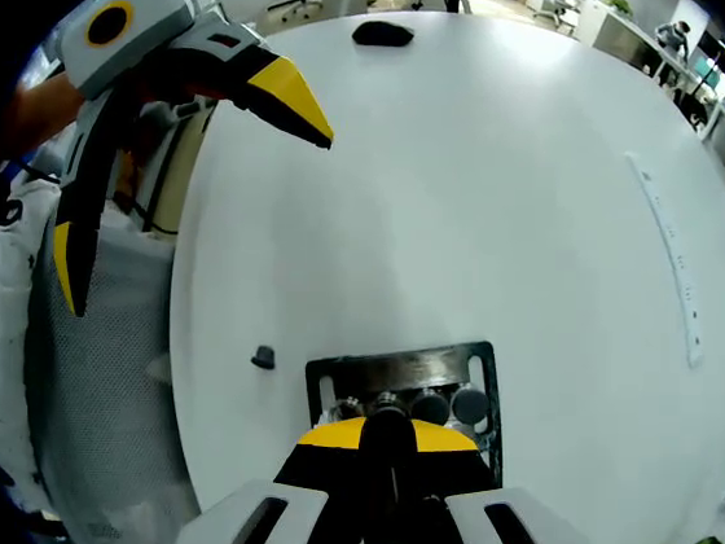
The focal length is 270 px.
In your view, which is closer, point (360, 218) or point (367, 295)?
point (367, 295)

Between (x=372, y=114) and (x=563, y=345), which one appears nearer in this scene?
(x=563, y=345)

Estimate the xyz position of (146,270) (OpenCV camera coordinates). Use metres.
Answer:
(-0.230, -0.007, 0.227)

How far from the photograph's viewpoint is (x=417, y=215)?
8.76 inches

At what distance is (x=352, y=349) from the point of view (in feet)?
0.643

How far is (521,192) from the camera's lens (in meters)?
0.219

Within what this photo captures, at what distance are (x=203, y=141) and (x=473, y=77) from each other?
0.369 meters

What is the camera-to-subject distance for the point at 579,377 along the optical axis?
0.535ft

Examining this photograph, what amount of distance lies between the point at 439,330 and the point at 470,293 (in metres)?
0.038

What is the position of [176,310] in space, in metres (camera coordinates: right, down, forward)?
(-0.185, 0.034, 0.226)

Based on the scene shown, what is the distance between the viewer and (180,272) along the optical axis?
0.238 metres

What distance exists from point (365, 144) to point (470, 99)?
0.149 m

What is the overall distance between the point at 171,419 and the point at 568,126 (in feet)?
1.897

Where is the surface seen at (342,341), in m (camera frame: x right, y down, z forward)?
(-0.015, 0.051, 0.199)

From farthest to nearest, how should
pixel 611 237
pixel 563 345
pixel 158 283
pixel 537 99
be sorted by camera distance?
pixel 537 99 > pixel 158 283 > pixel 611 237 > pixel 563 345

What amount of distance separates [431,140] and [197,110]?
130.2 cm

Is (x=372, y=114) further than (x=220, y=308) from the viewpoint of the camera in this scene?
Yes

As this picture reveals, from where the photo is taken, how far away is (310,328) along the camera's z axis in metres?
0.205

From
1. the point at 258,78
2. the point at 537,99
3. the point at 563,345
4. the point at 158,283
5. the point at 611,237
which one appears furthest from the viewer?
the point at 537,99

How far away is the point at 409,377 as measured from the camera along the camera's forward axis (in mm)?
144

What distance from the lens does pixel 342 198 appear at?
0.775 feet

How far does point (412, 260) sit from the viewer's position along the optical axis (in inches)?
8.31

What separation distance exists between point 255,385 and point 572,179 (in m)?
0.365
